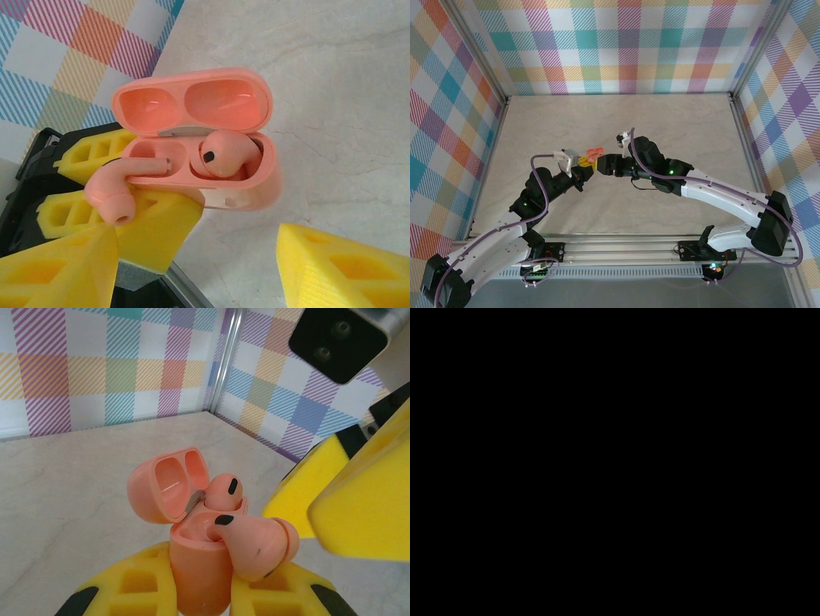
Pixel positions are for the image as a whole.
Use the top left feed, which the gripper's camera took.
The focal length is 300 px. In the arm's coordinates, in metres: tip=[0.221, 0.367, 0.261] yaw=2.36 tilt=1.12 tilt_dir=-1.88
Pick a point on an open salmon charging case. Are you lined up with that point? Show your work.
Open salmon charging case: pixel (259, 176)
Going straight down, the gripper lands at: (393, 264)
Error right in the image ≈ 0.023 m (measured parallel to the ground, though from here the point appears left of the landing spot)
Error up in the image ≈ 0.017 m
Image right, in the arm's axes = (cos(yaw), sin(yaw)) = (cos(2.36), sin(2.36)) = (-0.710, 0.704)
Image up, in the arm's axes = (-sin(yaw), cos(yaw)) = (-0.704, -0.710)
Move = error right × image right + error up × image up = 0.023 × (-0.710, 0.704) + 0.017 × (-0.704, -0.710) = (-0.028, 0.004) m
Goal = tip + move = (0.221, 0.367) + (-0.028, 0.004) = (0.193, 0.371) m
Distance to move = √((-0.028)² + 0.004²) = 0.028 m
Lined up (within 0.02 m)? 0.028 ≥ 0.02, so no
